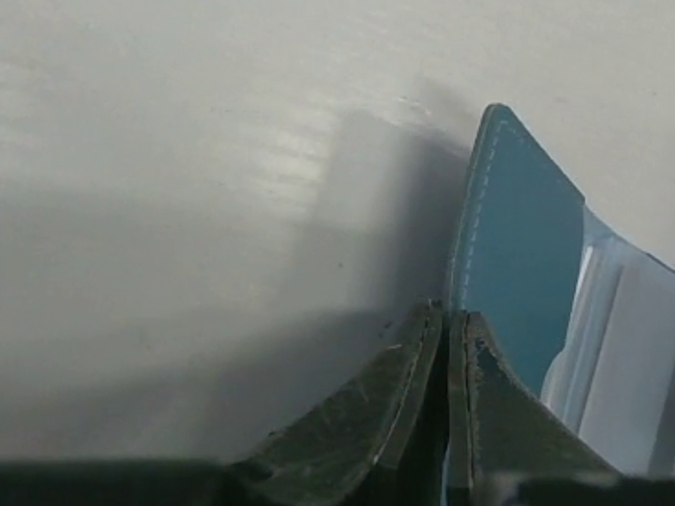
Question: How far is the point at <54, 266> from me, looking through this camera? Answer in inches. Round it. Return JSON.
Answer: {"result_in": 5}

Question: Depth estimate for the point at <387, 65>, please. Answer in inches. Round it. Return JSON.
Answer: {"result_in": 7}

Question: Which one is more in the foreground, the point at <96, 347> or the point at <558, 261>? Return JSON.
Answer: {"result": "point at <96, 347>"}

Question: Depth of the point at <637, 222> from the viewer? Answer in inches. Round it. Return JSON.
Answer: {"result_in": 9}

Question: depth of the point at <314, 24>
Answer in inches. Round it. Return JSON.
Answer: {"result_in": 6}

Question: What distance is the point at <246, 340> from the camera at? Answer in inches. Round it. Return JSON.
Answer: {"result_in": 6}

Question: What is the Euclidean distance between the point at <387, 65> and the point at <54, 266>? Answer in inches. Round it. Return JSON.
Answer: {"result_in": 3}

